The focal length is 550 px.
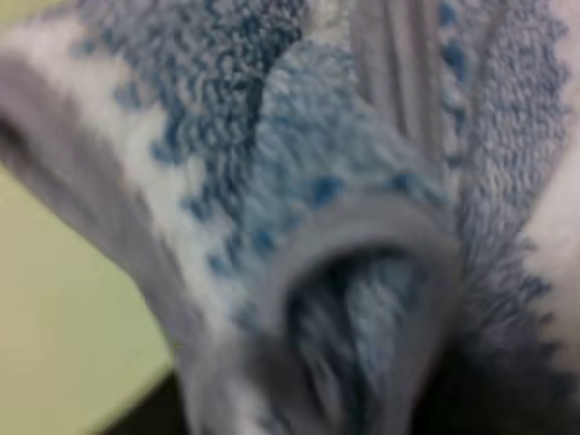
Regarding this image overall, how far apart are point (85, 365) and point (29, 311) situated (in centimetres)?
2.7

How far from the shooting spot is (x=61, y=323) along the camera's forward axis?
193 millimetres

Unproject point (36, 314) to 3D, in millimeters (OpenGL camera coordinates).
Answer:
(-88, -34, -193)

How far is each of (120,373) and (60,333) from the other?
0.025m

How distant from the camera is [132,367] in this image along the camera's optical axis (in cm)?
19.2

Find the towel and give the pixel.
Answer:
(271, 181)

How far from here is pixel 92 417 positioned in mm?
190

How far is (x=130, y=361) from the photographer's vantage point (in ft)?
0.630

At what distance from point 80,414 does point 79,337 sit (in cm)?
2.6

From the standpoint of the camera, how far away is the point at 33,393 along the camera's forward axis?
190 millimetres

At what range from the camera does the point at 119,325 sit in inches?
7.60

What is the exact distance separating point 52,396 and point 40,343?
0.061ft

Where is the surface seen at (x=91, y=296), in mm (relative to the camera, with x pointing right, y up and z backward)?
(-69, -29, -194)

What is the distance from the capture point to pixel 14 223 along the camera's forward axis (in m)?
0.196

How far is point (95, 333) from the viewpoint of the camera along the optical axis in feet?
0.632
